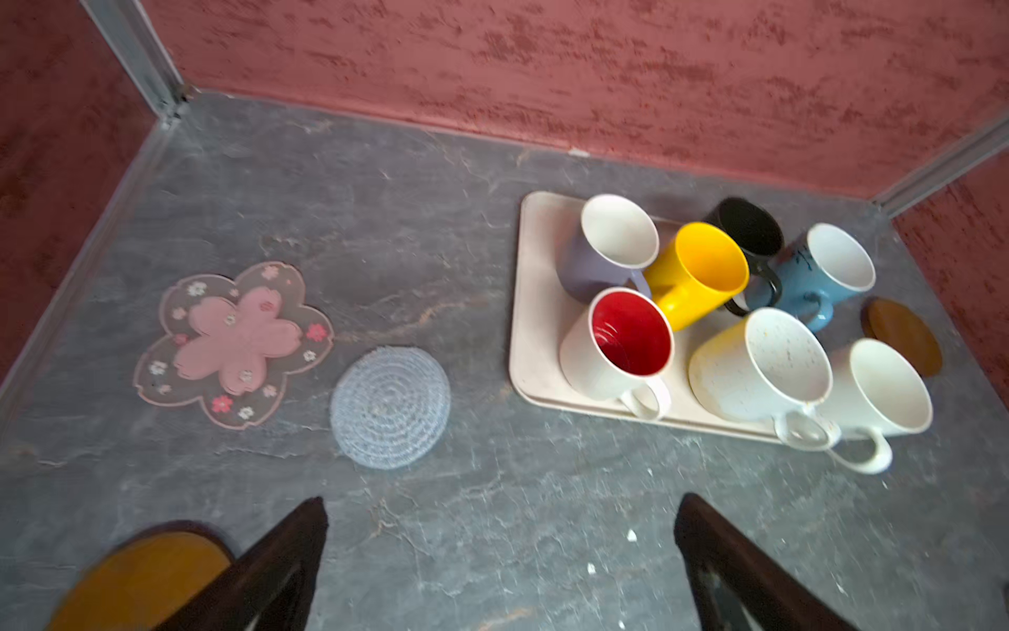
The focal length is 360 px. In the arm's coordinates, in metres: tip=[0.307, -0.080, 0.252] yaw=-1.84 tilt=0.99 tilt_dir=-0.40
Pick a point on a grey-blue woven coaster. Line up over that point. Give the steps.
Grey-blue woven coaster: pixel (390, 406)
Where the gripper would land: (441, 524)
Error right in the image: about -0.054 m
Error up in the image: about 0.090 m
Image right, in the arm's axes = (cos(yaw), sin(yaw)) = (cos(-1.84), sin(-1.84)) = (-0.266, -0.964)
Image up, in the arm's axes = (-sin(yaw), cos(yaw)) = (0.964, -0.266)
Move = error right * image right + error up * image up = -0.054 * (-0.266, -0.964) + 0.090 * (0.964, -0.266) = (0.101, 0.028) m
Goal = tip + move = (0.307, -0.080) + (0.101, 0.028) = (0.408, -0.052) m
Length of the move = sqrt(0.101^2 + 0.028^2) = 0.105 m
Lined up before the move (within 0.02 m)? 0.105 >= 0.02, so no
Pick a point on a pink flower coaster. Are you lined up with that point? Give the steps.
Pink flower coaster: pixel (234, 341)
Where the gripper would land: (441, 524)
Error right in the image: about -0.201 m
Error up in the image: about 0.139 m
Image right, in the arm's axes = (cos(yaw), sin(yaw)) = (cos(-1.84), sin(-1.84)) = (-0.266, -0.964)
Image up, in the arm's axes = (-sin(yaw), cos(yaw)) = (0.964, -0.266)
Move = error right * image right + error up * image up = -0.201 * (-0.266, -0.964) + 0.139 * (0.964, -0.266) = (0.187, 0.157) m
Goal = tip + move = (0.307, -0.080) + (0.187, 0.157) = (0.494, 0.077) m
Length of the move = sqrt(0.187^2 + 0.157^2) = 0.244 m
Lined up (within 0.02 m)? 0.244 >= 0.02, so no
